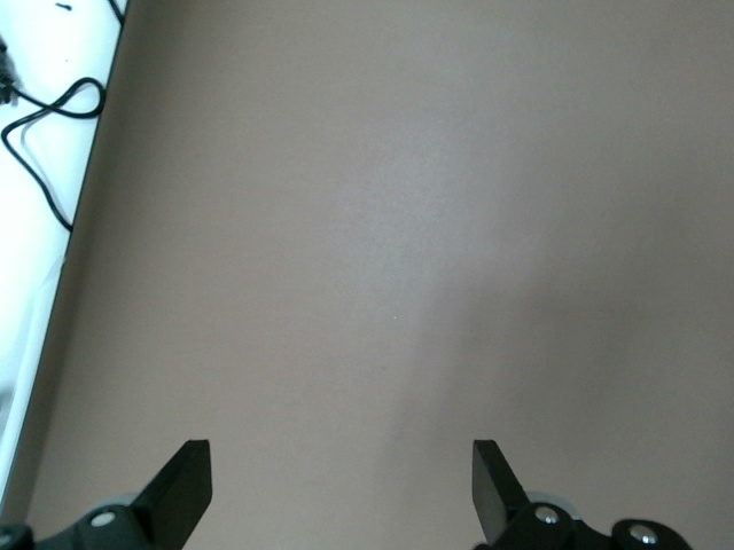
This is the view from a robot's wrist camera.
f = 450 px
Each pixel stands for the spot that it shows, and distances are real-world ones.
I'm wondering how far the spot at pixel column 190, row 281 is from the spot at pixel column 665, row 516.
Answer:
about 470 mm
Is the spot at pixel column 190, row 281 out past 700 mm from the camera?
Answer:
no
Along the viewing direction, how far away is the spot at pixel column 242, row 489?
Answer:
about 440 mm
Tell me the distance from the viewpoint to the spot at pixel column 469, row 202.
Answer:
about 380 mm
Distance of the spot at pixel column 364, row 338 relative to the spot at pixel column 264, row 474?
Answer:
about 172 mm
